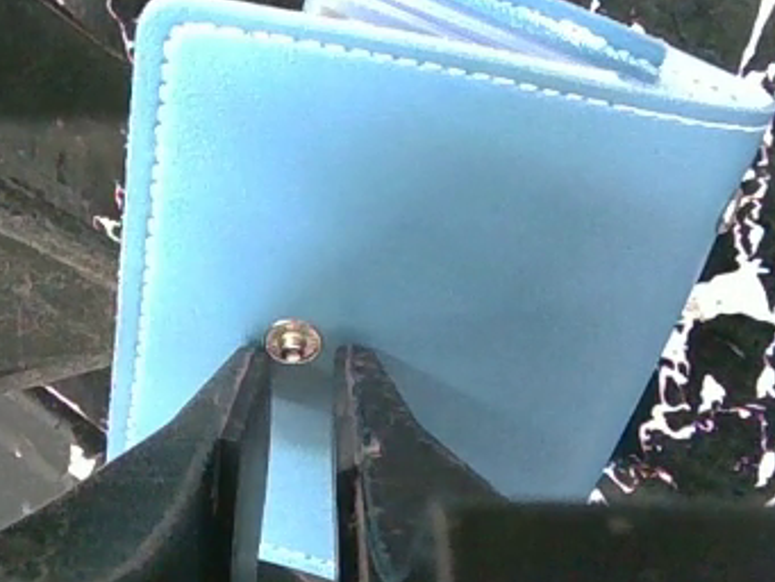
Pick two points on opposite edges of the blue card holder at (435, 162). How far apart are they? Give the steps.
Physical size ≈ 8.0 cm
Edge pixels: (128, 144), (645, 384)
Apparent size = √((645 − 128)² + (384 − 144)²) = 570 px
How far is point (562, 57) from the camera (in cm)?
12.5
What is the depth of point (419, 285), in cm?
13.6
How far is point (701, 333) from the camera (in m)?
0.149
